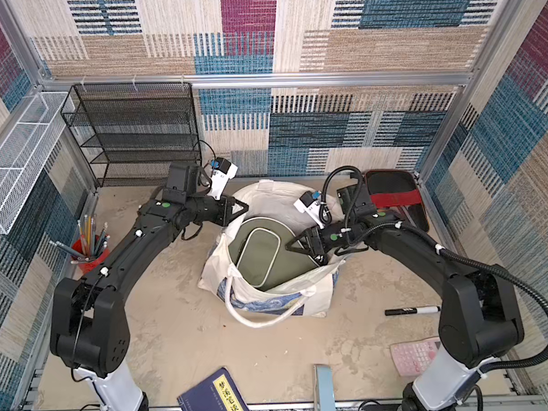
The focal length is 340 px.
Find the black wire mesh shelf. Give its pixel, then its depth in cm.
(147, 128), 111.7 cm
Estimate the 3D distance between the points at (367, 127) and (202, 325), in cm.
79.8
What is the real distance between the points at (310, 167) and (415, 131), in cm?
36.1
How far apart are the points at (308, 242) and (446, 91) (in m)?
0.66
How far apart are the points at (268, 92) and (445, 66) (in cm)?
49.3
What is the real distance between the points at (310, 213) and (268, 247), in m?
0.13
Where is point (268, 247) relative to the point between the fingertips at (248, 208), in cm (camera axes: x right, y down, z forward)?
4.9, 9.4, -0.3
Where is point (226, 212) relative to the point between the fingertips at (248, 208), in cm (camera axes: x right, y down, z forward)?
-4.9, 1.0, -9.5
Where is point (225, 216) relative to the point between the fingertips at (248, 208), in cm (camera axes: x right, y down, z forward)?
-5.1, 1.9, -9.5
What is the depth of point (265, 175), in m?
1.26
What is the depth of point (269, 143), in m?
1.17
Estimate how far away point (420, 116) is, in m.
1.09
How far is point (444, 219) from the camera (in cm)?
115.8
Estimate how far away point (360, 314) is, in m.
0.92
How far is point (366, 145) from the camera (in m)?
1.17
